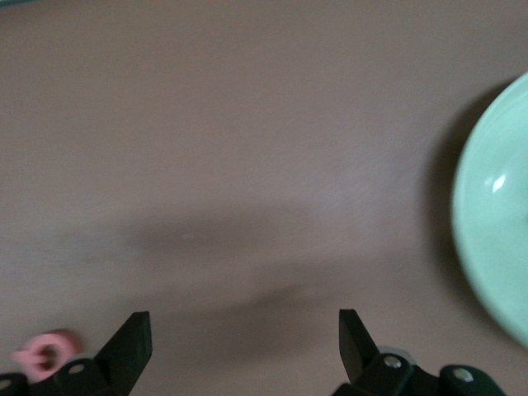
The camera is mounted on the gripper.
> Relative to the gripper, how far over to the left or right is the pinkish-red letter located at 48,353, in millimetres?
left by 143
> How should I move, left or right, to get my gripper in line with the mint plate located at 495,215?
right
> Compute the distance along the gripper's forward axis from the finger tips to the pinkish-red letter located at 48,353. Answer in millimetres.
56
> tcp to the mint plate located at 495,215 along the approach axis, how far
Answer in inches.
2
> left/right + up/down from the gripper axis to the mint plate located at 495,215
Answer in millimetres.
right by 167 and up by 43
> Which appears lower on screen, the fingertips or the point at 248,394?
the point at 248,394
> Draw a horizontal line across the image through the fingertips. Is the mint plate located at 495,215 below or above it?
above
